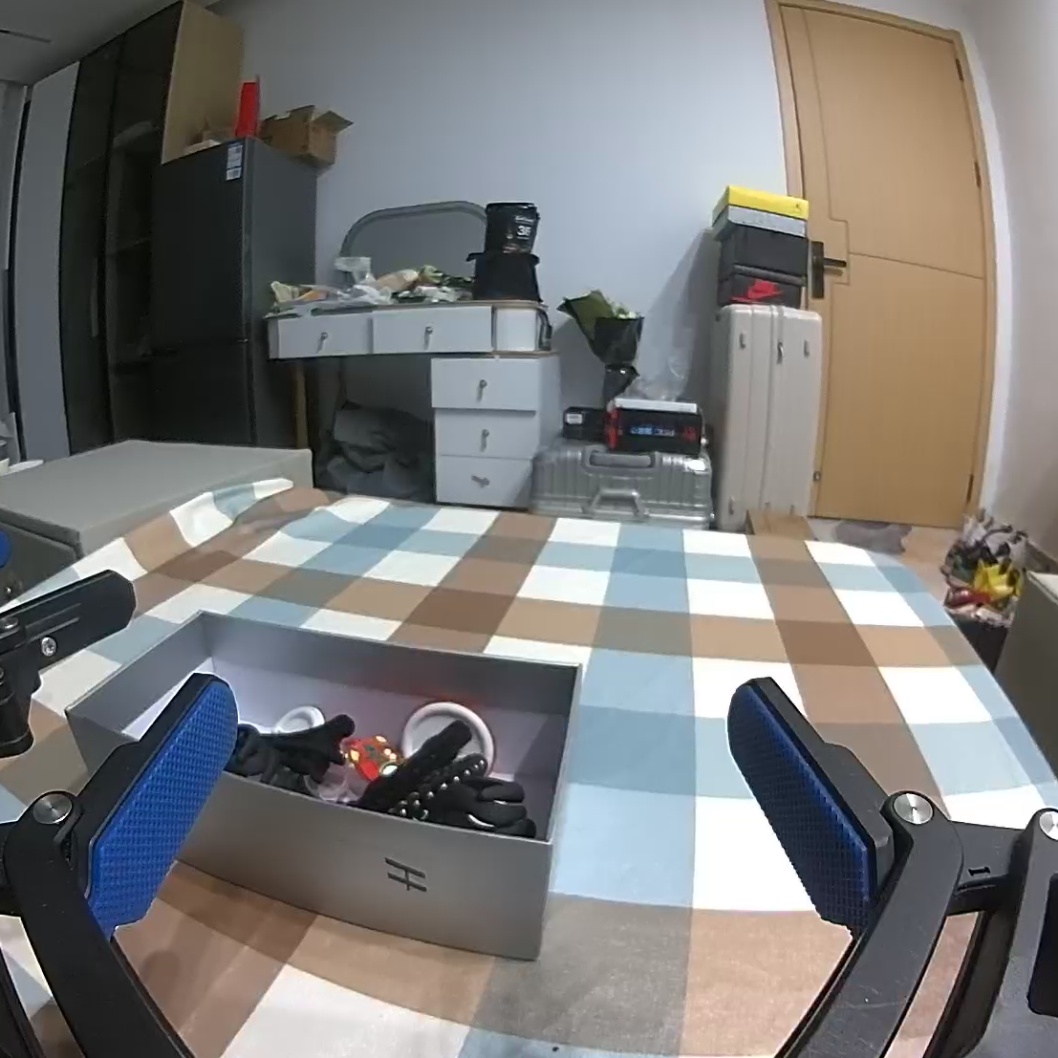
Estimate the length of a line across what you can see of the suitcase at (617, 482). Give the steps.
Physical span ~ 46.4 cm
Endpoints: (532, 476), (711, 490)
Span in the image = sqrt((711 - 532)**2 + (490 - 476)**2) = 180 px
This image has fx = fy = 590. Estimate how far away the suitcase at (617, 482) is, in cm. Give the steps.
Depth = focal length * physical span / span in the image = 590 * 46.4 / 180 = 152.1 cm
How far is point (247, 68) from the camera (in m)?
2.083
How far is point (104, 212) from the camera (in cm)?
200.5
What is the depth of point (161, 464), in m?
0.692
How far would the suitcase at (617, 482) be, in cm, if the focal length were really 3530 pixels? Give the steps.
Depth = focal length * physical span / span in the image = 3530 * 46.4 / 180 = 910.0 cm
